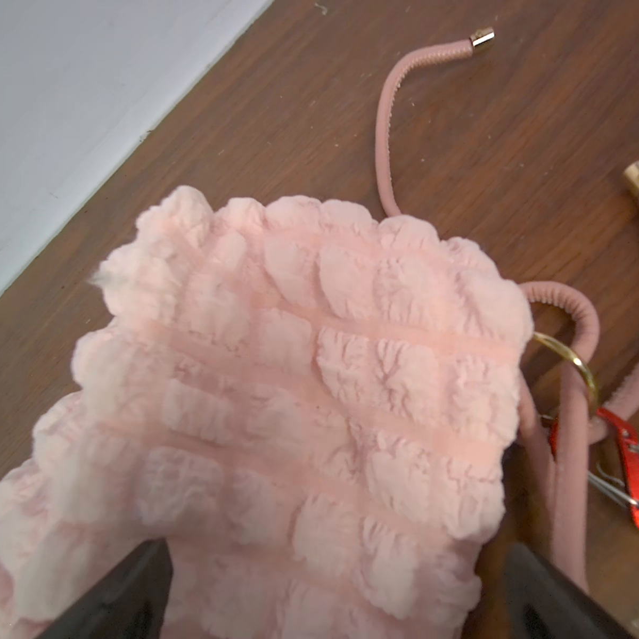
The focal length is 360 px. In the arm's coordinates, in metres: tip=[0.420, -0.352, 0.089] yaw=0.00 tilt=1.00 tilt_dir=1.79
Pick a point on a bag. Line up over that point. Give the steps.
Bag: pixel (294, 360)
Going straight down, the gripper lands at: (338, 531)
Offset right in the image: about -0.008 m
Offset up in the image: about 0.043 m
Image right, in the arm's axes = (cos(yaw), sin(yaw)) = (cos(0.00), sin(0.00)) = (1.000, 0.000)
Image up, in the arm's axes = (-sin(yaw), cos(yaw)) = (0.000, 1.000)
Move = offset right * image right + offset up * image up = -0.008 * (1.000, 0.000) + 0.043 * (0.000, 1.000) = (-0.008, 0.043) m
New position = tip + move = (0.420, -0.352) + (-0.008, 0.043) = (0.412, -0.309) m
Length of the move = sqrt((-0.008)^2 + 0.043^2) = 0.044 m
Lined up before the move (within 0.02 m)? 0.044 >= 0.02, so no
